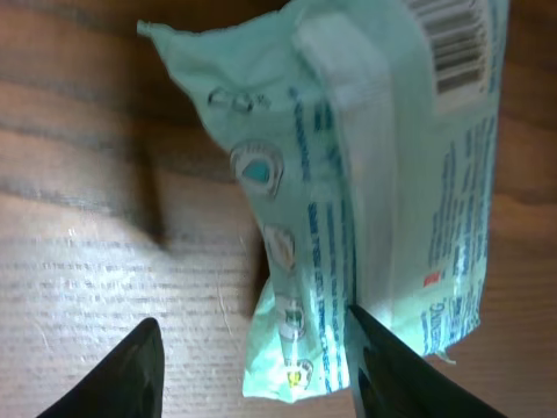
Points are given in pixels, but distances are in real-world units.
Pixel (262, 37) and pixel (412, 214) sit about 0.052 meters from each other.
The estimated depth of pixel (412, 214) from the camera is 0.089 meters.
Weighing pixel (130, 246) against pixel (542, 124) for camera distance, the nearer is pixel (130, 246).
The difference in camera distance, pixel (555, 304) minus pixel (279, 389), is 0.052 meters.
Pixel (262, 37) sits 0.080 meters from the camera.
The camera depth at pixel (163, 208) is 0.109 meters.
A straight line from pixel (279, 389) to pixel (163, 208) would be 0.065 meters long.
